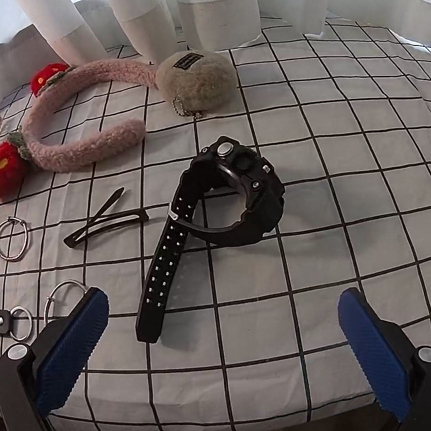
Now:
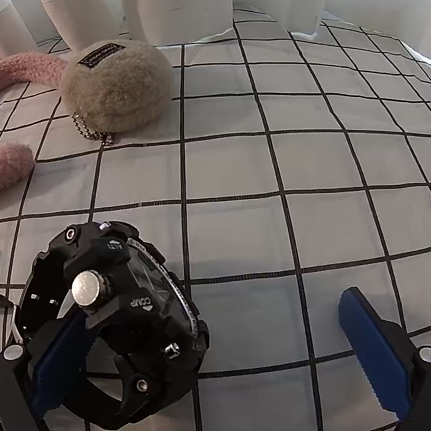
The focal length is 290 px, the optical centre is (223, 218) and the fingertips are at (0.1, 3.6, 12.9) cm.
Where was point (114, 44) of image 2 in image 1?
[194, 54]
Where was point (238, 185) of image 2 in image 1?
[287, 134]
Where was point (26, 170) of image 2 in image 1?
[141, 137]
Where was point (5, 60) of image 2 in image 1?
[89, 65]
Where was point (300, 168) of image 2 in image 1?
[322, 123]
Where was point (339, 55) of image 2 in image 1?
[341, 48]
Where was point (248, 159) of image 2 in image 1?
[290, 120]
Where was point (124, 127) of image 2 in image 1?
[210, 106]
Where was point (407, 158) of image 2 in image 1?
[391, 113]
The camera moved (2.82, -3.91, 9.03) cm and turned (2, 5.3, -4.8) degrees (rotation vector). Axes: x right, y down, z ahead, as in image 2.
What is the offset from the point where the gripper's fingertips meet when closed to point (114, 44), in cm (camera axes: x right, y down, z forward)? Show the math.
Same point in image 1: (194, 54)
Lens distortion: too large to triangulate
Depth by eye: about 13.6 cm
Right of the camera: about -6.3 cm
Down from the camera: about -10.0 cm
From the fingertips = (right, down, depth) - fingertips = (-6.3, -10.0, 13.6) - (0.1, 3.6, 12.9) = (-6.4, -13.6, 0.7) cm
If I closed now, would that point be between the fingertips? no
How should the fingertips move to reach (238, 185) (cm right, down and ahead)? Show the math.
Same point in image 1: (287, 134)
Lens distortion: too large to triangulate
Depth by eye: about 13.7 cm
Right of the camera = (x - centre x) * depth / focal length = (238 - 223) * 13.7 / 290 = 0.7 cm
Down from the camera = (y - centre y) * depth / focal length = (185 - 218) * 13.7 / 290 = -1.6 cm
From the fingertips = (right, down, depth) - fingertips = (0.7, -1.6, 13.7) - (0.1, 3.6, 12.9) = (0.6, -5.2, 0.8) cm
If I closed now, would that point be between the fingertips? no
